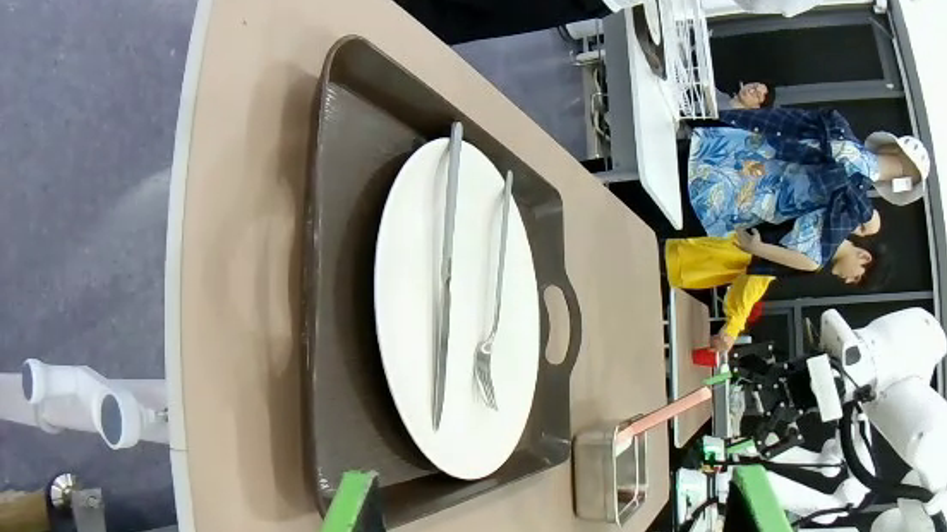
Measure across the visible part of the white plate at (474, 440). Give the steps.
Real size ≈ 19.8 cm
Opposite edges: (457, 206), (457, 476)
Size in pixels = 476 - 206 = 270 px
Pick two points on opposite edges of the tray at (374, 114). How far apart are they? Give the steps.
Real size ≈ 28.6 cm
Opposite edges: (439, 97), (444, 509)
Size in pixels = sqrt((444 - 439)^2 + (509 - 97)^2) = 412 px
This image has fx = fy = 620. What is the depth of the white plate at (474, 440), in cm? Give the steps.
Depth = focal length * real size / size in pixels = 620 * 19.8 / 270 = 45.5 cm
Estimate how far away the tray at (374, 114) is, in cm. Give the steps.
Depth = focal length * real size / size in pixels = 620 * 28.6 / 412 = 43.0 cm
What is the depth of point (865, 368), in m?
0.71
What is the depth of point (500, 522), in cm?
53.6
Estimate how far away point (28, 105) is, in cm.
77.2
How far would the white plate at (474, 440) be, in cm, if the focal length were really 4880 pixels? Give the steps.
Depth = focal length * real size / size in pixels = 4880 * 19.8 / 270 = 357.9 cm
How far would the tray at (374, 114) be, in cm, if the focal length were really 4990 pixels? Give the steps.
Depth = focal length * real size / size in pixels = 4990 * 28.6 / 412 = 346.4 cm
